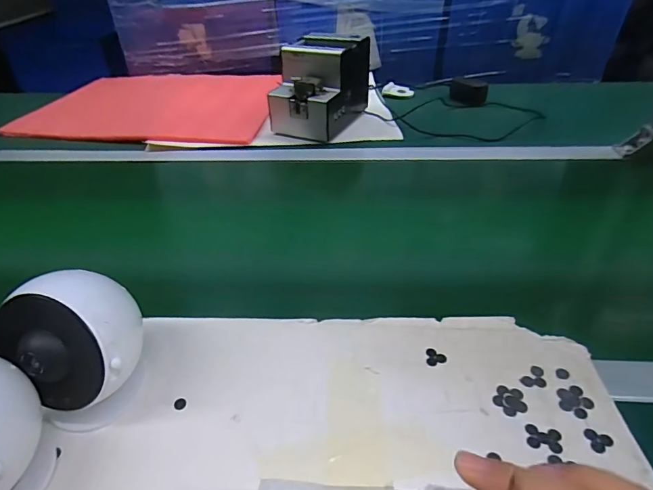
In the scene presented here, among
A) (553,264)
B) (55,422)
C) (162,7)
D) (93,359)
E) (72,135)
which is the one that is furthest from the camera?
(553,264)

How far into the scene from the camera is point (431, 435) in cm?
34.9

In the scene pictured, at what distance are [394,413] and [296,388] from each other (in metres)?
0.087

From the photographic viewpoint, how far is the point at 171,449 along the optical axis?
13.05 inches

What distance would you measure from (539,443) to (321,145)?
581mm

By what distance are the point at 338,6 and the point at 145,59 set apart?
1.696ft

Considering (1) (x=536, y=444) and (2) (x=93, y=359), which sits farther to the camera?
(1) (x=536, y=444)

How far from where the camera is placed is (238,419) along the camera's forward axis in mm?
352

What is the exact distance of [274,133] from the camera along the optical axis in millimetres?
824

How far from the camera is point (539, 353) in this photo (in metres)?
0.406

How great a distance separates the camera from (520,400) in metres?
0.373

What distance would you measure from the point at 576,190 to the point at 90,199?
129.3 centimetres

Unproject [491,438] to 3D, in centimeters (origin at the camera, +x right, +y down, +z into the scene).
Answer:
(13.0, 15.4, 34.7)

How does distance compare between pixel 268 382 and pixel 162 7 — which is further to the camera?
pixel 162 7

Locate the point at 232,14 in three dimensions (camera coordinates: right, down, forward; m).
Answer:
(-0.232, -0.563, 1.023)

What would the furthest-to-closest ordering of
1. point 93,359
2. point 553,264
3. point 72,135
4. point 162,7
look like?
point 553,264 > point 162,7 > point 72,135 > point 93,359

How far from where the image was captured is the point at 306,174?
1257mm

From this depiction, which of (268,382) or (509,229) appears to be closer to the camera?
(268,382)

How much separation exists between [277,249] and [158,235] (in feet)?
1.178

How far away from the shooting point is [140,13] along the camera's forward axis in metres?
1.020

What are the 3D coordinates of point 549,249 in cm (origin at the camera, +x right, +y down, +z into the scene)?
(59.4, 1.2, 118.5)

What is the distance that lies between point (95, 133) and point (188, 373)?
2.311 feet

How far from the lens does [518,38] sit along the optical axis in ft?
3.537
